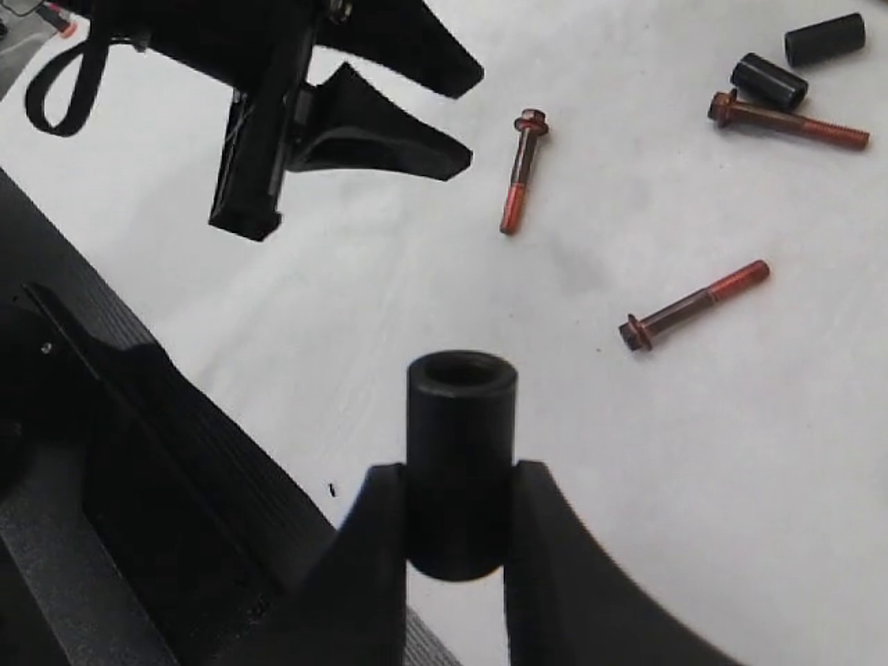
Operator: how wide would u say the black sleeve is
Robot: 1.7 centimeters
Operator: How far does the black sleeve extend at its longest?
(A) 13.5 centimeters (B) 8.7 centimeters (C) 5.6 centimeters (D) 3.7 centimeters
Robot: D
